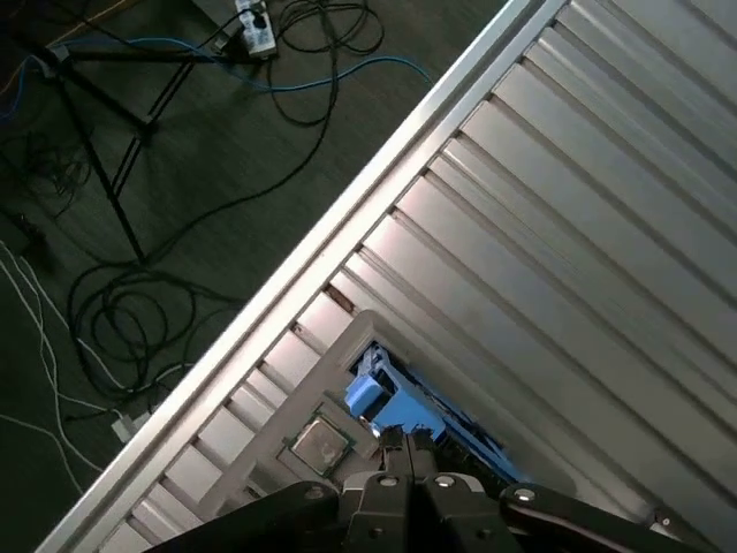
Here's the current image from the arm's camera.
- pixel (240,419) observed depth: 35.8cm
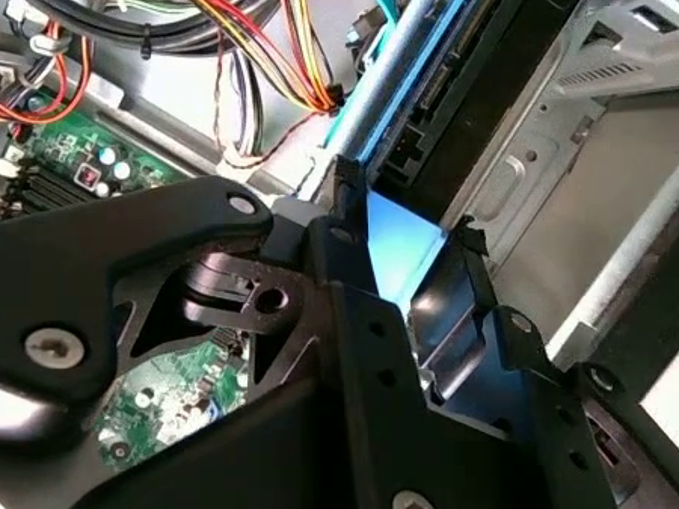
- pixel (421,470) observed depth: 6.9cm
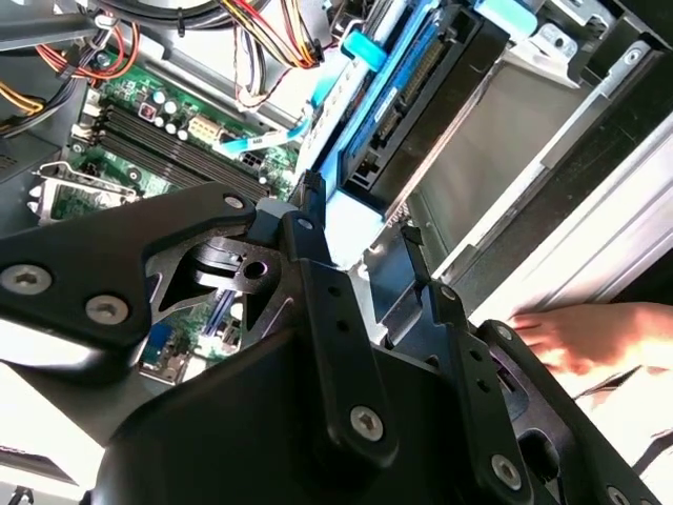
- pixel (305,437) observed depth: 6.5cm
